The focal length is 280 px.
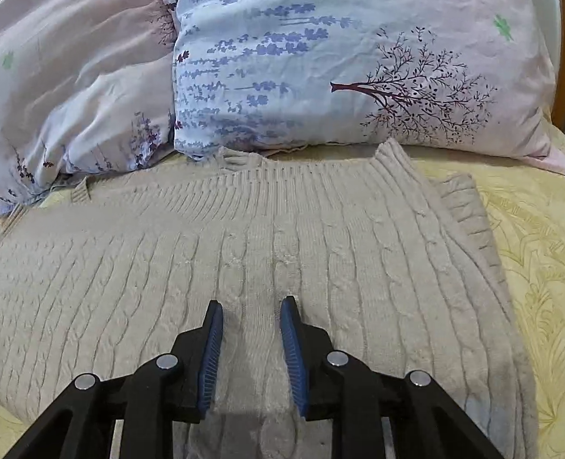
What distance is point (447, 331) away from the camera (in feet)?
0.311

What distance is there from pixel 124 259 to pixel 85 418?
119 millimetres

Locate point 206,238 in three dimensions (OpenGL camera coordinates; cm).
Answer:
(-4.3, -0.5, -15.3)

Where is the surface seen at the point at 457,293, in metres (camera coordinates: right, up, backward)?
(0.081, -0.028, -0.105)

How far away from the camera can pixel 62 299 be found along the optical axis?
0.413 ft

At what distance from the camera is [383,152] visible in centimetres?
18.5

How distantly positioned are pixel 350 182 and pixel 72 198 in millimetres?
279

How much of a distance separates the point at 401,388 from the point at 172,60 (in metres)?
0.307

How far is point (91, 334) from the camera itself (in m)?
0.108

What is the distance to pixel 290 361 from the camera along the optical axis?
90mm

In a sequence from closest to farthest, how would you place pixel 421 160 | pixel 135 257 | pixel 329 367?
pixel 329 367, pixel 135 257, pixel 421 160

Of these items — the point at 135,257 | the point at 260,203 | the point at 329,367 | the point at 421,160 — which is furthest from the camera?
the point at 421,160

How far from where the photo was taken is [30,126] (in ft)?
0.681

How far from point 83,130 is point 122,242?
0.537 ft

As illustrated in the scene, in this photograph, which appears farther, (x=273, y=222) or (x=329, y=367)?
(x=273, y=222)

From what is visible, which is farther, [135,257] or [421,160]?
[421,160]

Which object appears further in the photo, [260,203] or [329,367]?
[260,203]

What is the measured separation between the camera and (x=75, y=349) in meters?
0.102

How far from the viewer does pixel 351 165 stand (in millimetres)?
195

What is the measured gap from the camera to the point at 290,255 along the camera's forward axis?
13.6 centimetres

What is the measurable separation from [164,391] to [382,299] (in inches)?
3.60

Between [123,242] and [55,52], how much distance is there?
9.40 inches

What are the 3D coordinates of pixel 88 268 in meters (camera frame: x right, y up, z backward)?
(-0.125, -0.025, -0.145)
